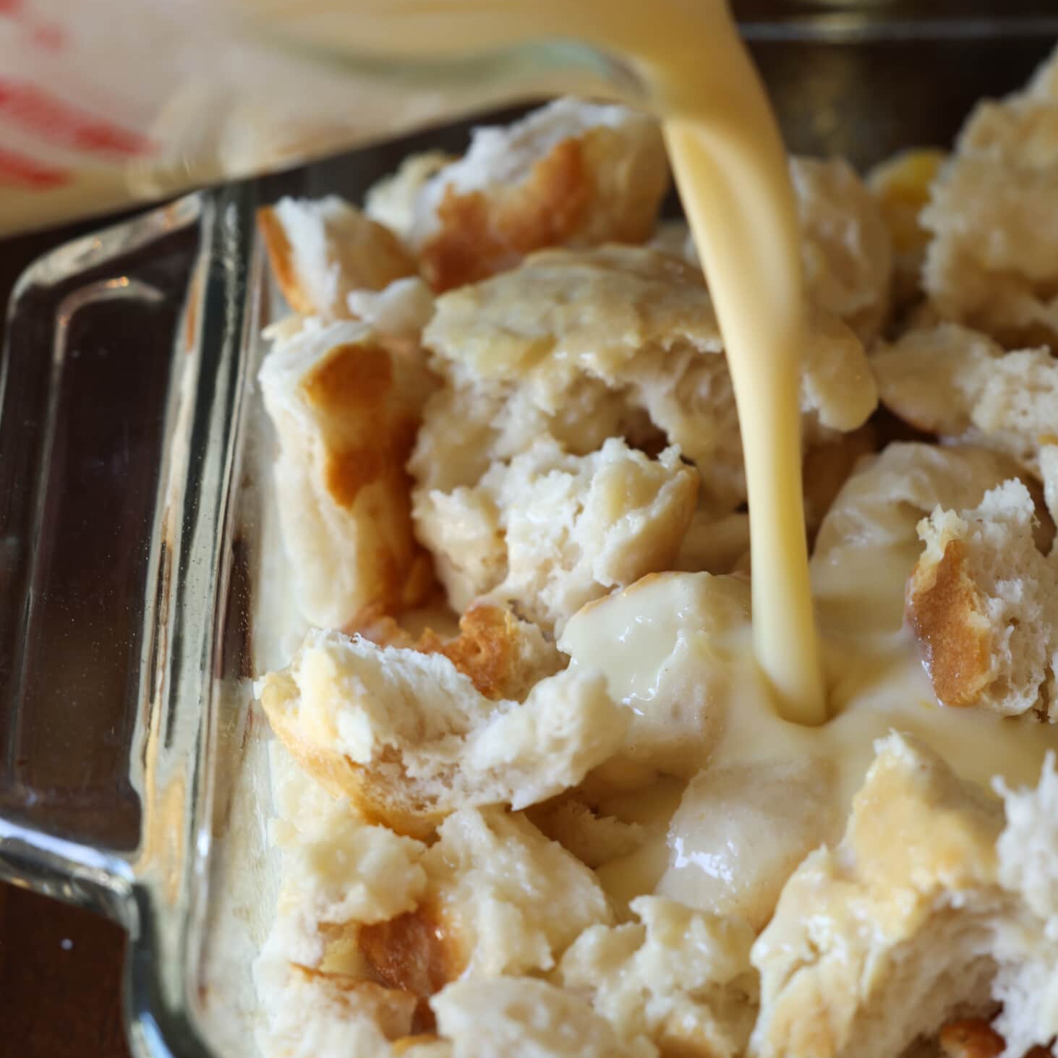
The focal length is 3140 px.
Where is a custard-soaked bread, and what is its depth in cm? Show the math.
Position in the image: (604, 367)
Edge pixels: (434, 364), (867, 371)
Apparent size = sqrt((867 - 434)^2 + (371 - 364)^2) = 433 px
Actual size: about 7.5 cm
Distance = focal length * actual size / apparent size = 3140 * 7.5 / 433 = 54.4 cm
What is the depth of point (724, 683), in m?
0.506
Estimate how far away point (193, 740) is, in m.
0.501
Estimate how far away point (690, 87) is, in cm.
48.8
